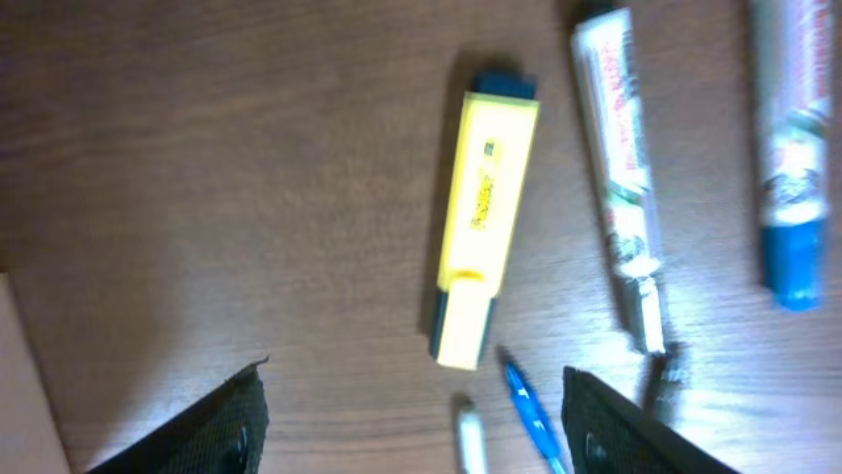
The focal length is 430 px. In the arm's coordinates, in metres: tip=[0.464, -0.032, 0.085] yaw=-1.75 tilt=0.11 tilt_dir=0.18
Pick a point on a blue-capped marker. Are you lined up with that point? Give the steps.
Blue-capped marker: pixel (524, 396)
Where the gripper would land: (426, 249)
Offset right in the picture ~ 0.046 m
Offset up in the picture ~ -0.069 m
Picture right, in the arm's axes = (cos(yaw), sin(yaw)) = (cos(-1.75), sin(-1.75)) = (-0.178, -0.984)
Picture up, in the arm's axes = (-sin(yaw), cos(yaw)) = (0.984, -0.178)
Move = offset right * picture right + offset up * picture up = 0.046 * (-0.178, -0.984) + (-0.069) * (0.984, -0.178) = (-0.076, -0.033) m
Target = tip + move = (0.464, -0.032) + (-0.076, -0.033) = (0.388, -0.065) m
Distance to move = sqrt((-0.076)**2 + (-0.033)**2) = 0.083 m
Lined up (within 0.02 m)? 0.083 >= 0.02, so no
